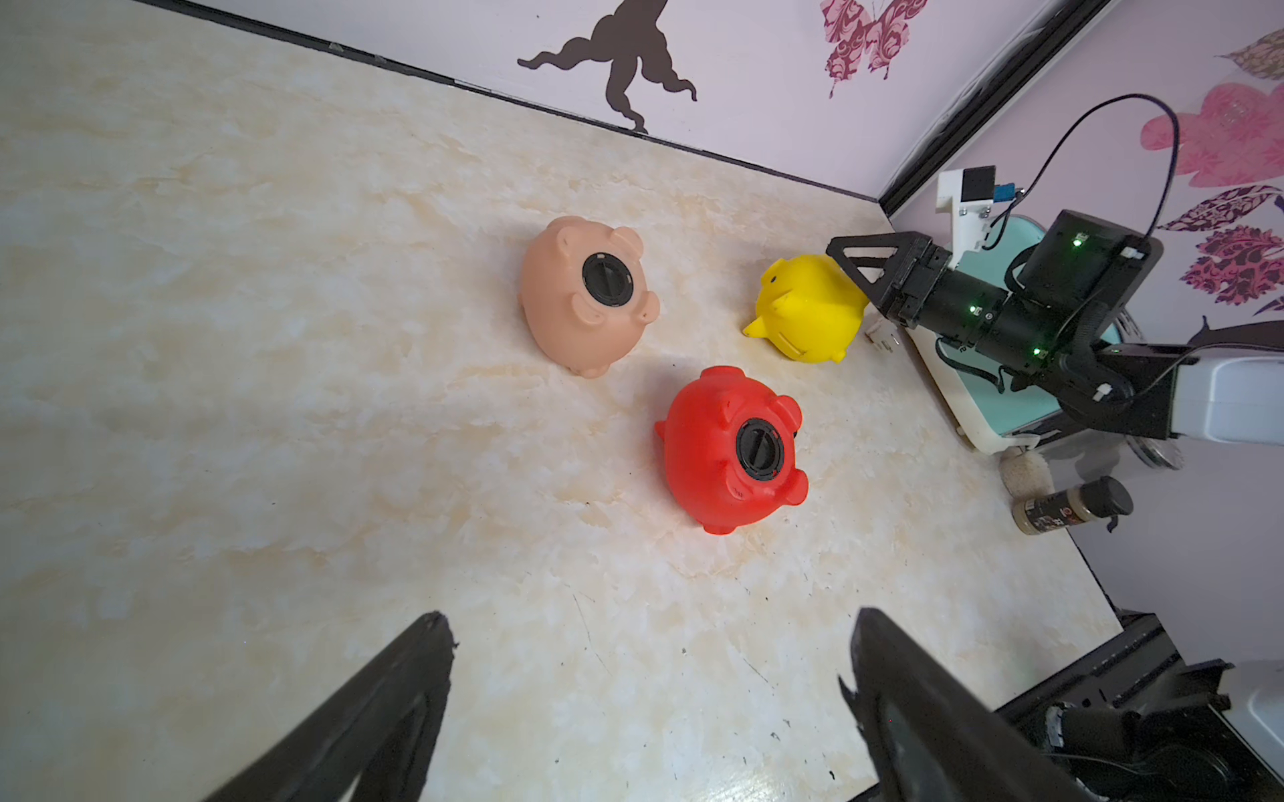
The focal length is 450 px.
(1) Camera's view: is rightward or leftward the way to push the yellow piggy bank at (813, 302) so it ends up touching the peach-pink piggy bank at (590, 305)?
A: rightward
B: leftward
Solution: B
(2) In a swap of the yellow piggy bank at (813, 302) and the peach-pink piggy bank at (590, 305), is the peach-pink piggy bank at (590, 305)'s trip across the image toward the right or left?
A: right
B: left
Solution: A
